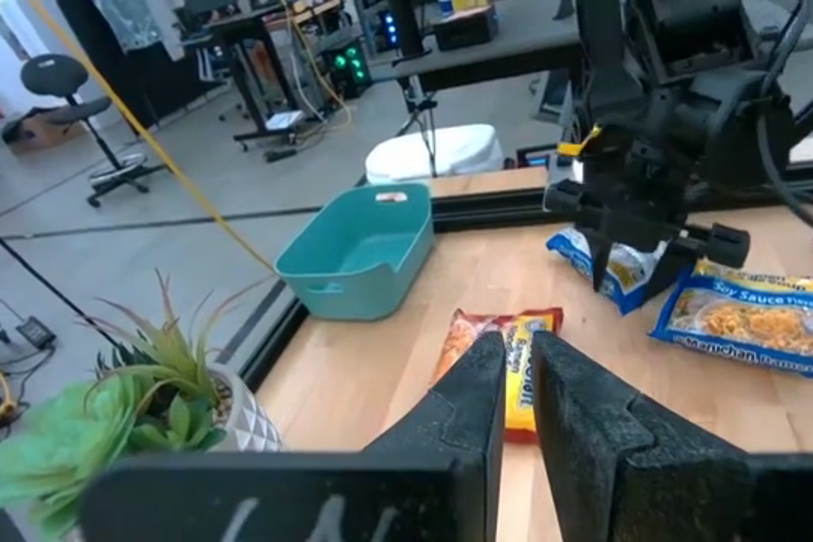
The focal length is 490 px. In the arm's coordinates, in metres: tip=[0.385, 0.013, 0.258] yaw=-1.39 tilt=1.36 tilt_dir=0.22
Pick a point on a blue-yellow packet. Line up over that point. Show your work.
Blue-yellow packet: pixel (756, 315)
Where the gripper would land: below the picture
Gap right in the picture ≈ 0.179 m
Gap up in the picture ≈ 0.234 m
Picture right, in the arm's axes = (cos(yaw), sin(yaw)) = (cos(-1.39), sin(-1.39)) = (0.180, -0.984)
Picture up, in the arm's axes = (-sin(yaw), cos(yaw)) = (0.984, 0.180)
Move = gap right × picture right + gap up × picture up = 0.179 × (0.180, -0.984) + 0.234 × (0.984, 0.180) = (0.262, -0.134) m
Target = tip + move = (0.385, 0.013) + (0.262, -0.134) = (0.647, -0.121) m
Distance to move = √(0.262² + (-0.134)²) = 0.294 m
Lined up to begin with (within 0.02 m)? 0.294 ≥ 0.02, so no
